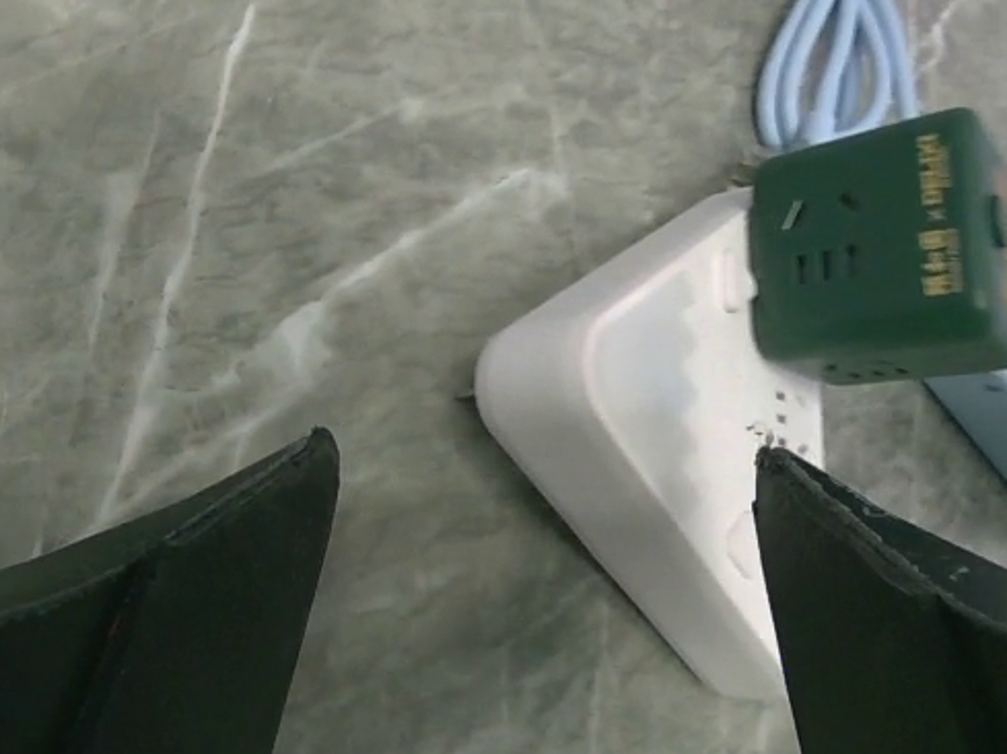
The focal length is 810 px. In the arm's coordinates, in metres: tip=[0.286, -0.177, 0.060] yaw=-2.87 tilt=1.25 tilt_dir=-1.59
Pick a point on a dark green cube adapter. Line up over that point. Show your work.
Dark green cube adapter: at (882, 229)
Where the gripper would land: (413, 481)
Offset right in the image ≈ 0.077 m
Offset up in the image ≈ 0.060 m
Image right, in the arm's axes = (cos(yaw), sin(yaw)) = (cos(-2.87), sin(-2.87)) = (-0.963, -0.268)
Image up, in the arm's axes = (-sin(yaw), cos(yaw)) = (0.268, -0.963)
Move = offset right × image right + offset up × image up = 0.077 × (-0.963, -0.268) + 0.060 × (0.268, -0.963) = (-0.058, -0.078) m
Target = tip + move = (0.286, -0.177) + (-0.058, -0.078) = (0.228, -0.255) m
Distance to move = √((-0.058)² + (-0.078)²) = 0.097 m
Lined up before moving (within 0.02 m)? 0.097 ≥ 0.02, so no
